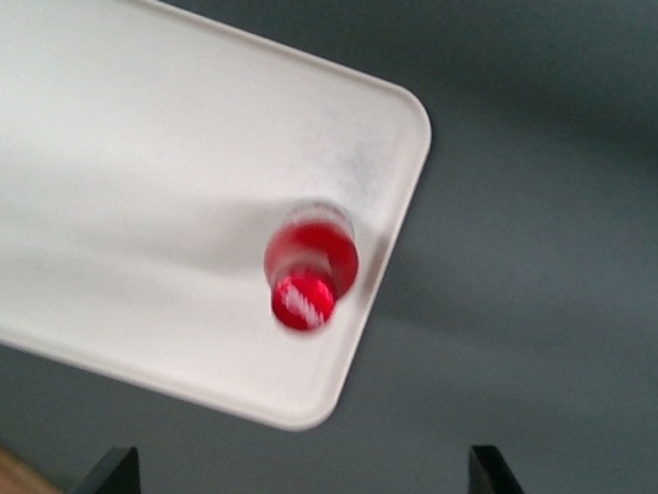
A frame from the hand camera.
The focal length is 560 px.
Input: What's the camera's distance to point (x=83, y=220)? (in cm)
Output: Approximately 40.7 cm.
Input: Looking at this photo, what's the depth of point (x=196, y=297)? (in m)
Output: Approximately 0.419 m.
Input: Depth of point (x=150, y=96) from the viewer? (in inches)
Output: Approximately 15.4 in.
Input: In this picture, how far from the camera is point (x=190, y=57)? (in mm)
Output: Approximately 387 mm.
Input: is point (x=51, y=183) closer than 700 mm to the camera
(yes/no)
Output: Yes.
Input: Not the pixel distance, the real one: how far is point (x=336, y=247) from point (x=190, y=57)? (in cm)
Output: Approximately 18.6 cm.
